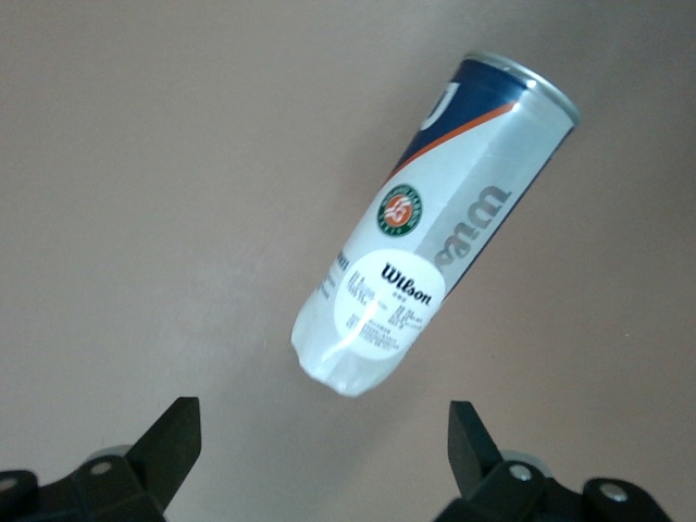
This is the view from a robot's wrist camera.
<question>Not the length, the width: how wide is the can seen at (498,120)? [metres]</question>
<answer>0.067m</answer>
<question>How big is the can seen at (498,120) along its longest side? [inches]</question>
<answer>8.3in</answer>
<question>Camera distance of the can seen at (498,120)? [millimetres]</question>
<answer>213mm</answer>
